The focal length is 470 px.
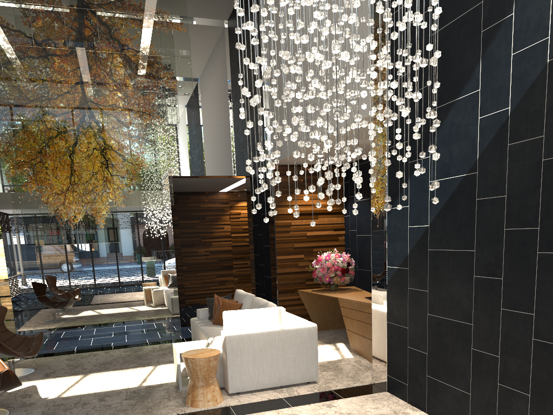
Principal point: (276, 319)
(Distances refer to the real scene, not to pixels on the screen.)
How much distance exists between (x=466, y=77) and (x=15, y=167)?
632 centimetres

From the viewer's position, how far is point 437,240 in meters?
3.85

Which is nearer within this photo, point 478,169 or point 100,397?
point 478,169

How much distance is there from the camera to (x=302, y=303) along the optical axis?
819 centimetres

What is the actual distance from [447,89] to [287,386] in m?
3.19

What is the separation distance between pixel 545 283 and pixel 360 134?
3395 mm

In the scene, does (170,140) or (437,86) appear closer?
(437,86)

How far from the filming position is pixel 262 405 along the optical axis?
4630 millimetres

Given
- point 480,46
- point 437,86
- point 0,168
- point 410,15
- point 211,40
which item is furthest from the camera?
point 211,40

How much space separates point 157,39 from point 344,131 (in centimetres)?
557

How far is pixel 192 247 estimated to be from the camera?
459 inches

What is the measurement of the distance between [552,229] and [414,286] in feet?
4.84

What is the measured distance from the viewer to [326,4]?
2.82m

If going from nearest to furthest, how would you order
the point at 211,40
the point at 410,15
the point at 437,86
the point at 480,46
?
the point at 410,15 → the point at 437,86 → the point at 480,46 → the point at 211,40

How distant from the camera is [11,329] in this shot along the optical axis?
31.2ft

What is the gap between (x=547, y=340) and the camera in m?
2.93

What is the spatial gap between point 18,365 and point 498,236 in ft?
20.8

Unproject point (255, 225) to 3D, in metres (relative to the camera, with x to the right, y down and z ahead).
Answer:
(-0.40, -1.79, 8.87)

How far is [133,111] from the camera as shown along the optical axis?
7264mm

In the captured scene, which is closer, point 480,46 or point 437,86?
point 437,86

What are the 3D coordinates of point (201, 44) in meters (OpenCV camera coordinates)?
(-1.33, -4.89, 8.29)

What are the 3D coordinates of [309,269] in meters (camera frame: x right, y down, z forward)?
(0.58, -0.86, 8.11)

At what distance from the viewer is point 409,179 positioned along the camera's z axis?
4.13m
